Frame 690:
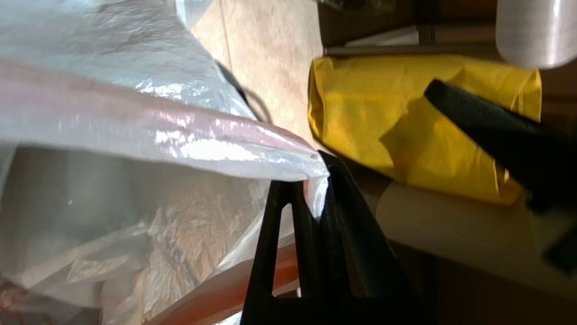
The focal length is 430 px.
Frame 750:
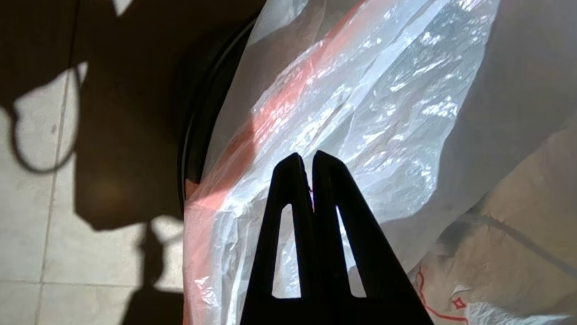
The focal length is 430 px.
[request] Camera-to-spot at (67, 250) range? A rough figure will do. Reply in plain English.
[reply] Roughly 52cm from the viewpoint.
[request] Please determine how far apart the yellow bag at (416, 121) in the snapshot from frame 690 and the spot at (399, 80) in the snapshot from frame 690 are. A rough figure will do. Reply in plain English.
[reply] Somewhere around 7cm.
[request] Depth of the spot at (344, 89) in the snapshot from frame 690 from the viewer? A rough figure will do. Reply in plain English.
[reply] Around 75cm.
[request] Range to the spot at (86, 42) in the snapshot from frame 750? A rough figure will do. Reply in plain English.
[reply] I'd say 47cm.
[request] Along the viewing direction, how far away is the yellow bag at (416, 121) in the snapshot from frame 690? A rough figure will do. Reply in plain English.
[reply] That's 71cm.
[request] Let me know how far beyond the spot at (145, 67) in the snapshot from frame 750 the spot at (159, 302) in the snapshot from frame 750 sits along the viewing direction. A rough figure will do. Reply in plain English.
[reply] 8cm behind.
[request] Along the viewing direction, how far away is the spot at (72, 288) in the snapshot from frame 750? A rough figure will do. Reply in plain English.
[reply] 53cm or so.
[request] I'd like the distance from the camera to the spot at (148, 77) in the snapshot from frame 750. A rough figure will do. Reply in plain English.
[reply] Somewhere near 50cm.
